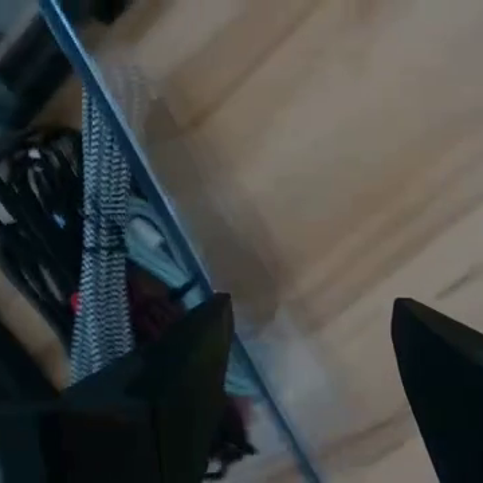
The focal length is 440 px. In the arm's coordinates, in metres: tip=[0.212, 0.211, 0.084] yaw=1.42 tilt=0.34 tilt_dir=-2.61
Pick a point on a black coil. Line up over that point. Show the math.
Black coil: pixel (27, 201)
Where the gripper would land: (346, 269)
Offset right in the image ≈ -0.150 m
Offset up in the image ≈ 0.032 m
Image right, in the arm's axes = (cos(yaw), sin(yaw)) = (cos(1.42), sin(1.42)) = (0.150, 0.989)
Image up, in the arm's axes = (-sin(yaw), cos(yaw)) = (-0.989, 0.150)
Move = offset right × image right + offset up × image up = -0.150 × (0.150, 0.989) + 0.032 × (-0.989, 0.150) = (-0.054, -0.144) m
New position = tip + move = (0.212, 0.211) + (-0.054, -0.144) = (0.158, 0.067) m
Length of the move = √((-0.054)² + (-0.144)²) = 0.154 m
Lined up to begin with (within 0.02 m)? 0.154 ≥ 0.02, so no
